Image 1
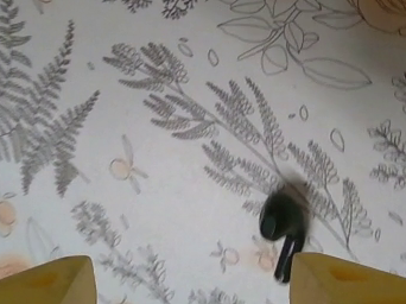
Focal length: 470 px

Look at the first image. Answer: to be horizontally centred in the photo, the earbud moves left.
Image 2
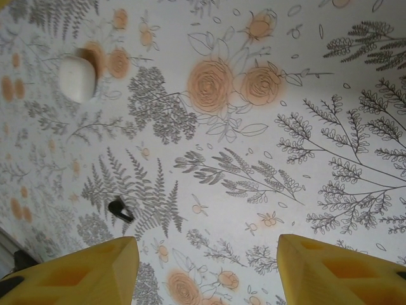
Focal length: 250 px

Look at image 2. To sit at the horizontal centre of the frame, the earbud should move right.
